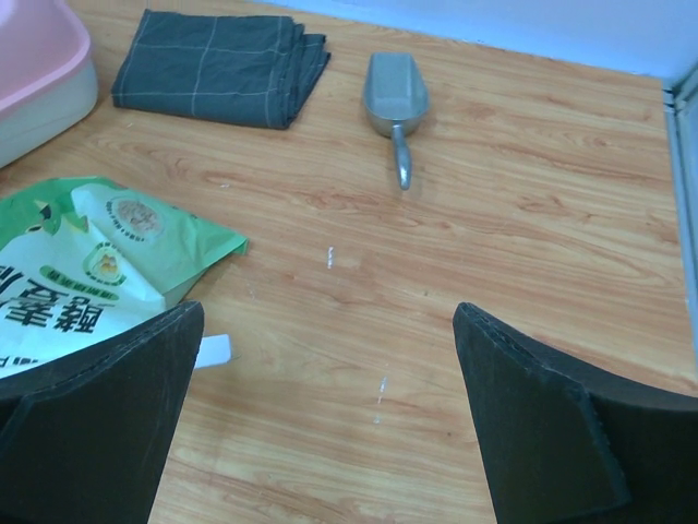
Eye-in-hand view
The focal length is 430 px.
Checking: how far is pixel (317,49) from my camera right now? From where the picture was taken, pixel (317,49) is about 59.4 cm away.
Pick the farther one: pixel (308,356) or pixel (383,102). Looking at pixel (308,356) and pixel (383,102), the one further back is pixel (383,102).
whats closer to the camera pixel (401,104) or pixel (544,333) Out of pixel (401,104) and pixel (544,333), closest to the camera is pixel (544,333).
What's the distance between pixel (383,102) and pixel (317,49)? As the crow flies, pixel (383,102) to pixel (317,49) is 15.7 cm.
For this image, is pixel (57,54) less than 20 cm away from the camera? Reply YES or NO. NO.
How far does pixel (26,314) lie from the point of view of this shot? Measured from the camera, pixel (26,314) is 26.2 cm away.
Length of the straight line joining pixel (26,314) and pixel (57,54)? The Euclidean distance from pixel (26,314) to pixel (57,54) measures 34.7 cm.
